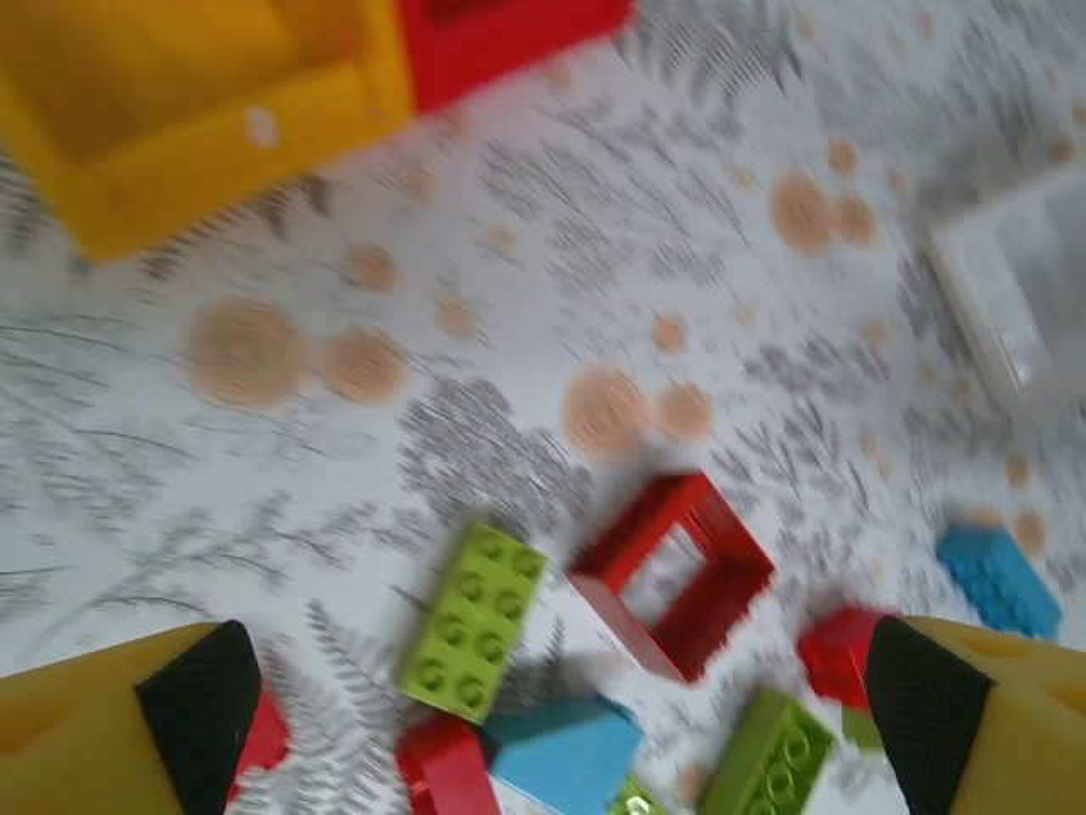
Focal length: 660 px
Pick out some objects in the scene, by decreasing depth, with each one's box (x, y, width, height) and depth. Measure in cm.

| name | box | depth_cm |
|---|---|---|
| white plastic box | [928, 163, 158, 250] | 43.6 |
| blue toy block | [937, 526, 125, 114] | 34.1 |
| green toy brick | [842, 708, 42, 44] | 31.2 |
| red toy block | [798, 606, 91, 105] | 29.5 |
| green toy brick | [697, 688, 136, 127] | 27.9 |
| red toy block | [570, 472, 204, 211] | 27.5 |
| yellow plastic bin | [0, 0, 416, 260] | 23.2 |
| green toy brick | [397, 525, 151, 198] | 23.1 |
| blue toy block | [484, 696, 157, 119] | 23.0 |
| red toy block | [395, 713, 106, 102] | 21.2 |

